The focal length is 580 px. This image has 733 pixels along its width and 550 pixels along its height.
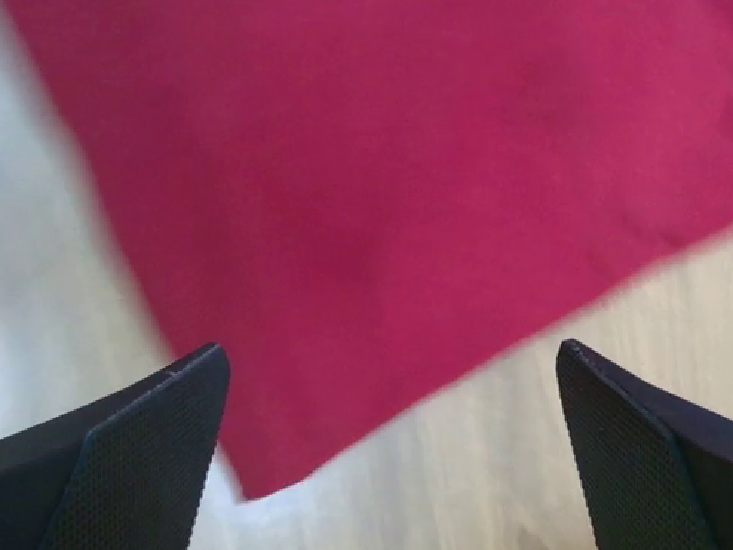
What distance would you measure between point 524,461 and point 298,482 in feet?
0.398

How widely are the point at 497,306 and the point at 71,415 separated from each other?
22.2 cm

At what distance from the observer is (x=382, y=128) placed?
268 millimetres

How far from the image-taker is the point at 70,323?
23.7 cm

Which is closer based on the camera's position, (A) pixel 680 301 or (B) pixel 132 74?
(B) pixel 132 74

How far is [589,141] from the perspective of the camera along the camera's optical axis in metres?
0.300

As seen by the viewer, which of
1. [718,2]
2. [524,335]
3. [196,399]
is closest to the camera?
[196,399]

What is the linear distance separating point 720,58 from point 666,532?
0.337 m

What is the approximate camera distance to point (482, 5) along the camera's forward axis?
27.7 cm

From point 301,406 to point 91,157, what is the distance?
135 millimetres

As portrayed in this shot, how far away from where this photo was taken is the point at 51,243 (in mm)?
234

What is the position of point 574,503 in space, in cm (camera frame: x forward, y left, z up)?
(31.7, -11.7, -12.8)

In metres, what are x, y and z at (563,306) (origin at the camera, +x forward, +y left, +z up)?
(0.303, -0.105, -0.017)

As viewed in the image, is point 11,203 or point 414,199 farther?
point 414,199

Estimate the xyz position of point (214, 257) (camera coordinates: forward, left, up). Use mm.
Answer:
(251, 64, 7)

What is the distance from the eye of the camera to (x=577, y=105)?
297 millimetres

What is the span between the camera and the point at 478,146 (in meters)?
0.281

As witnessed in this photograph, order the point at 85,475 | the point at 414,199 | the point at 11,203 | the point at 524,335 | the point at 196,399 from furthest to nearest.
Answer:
the point at 524,335 > the point at 414,199 > the point at 11,203 > the point at 196,399 > the point at 85,475

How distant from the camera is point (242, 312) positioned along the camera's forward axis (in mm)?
255

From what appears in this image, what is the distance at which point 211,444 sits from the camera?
0.460 feet

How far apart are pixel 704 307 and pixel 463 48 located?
21.5 cm

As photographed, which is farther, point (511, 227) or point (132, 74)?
point (511, 227)

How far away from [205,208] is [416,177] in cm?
9.6
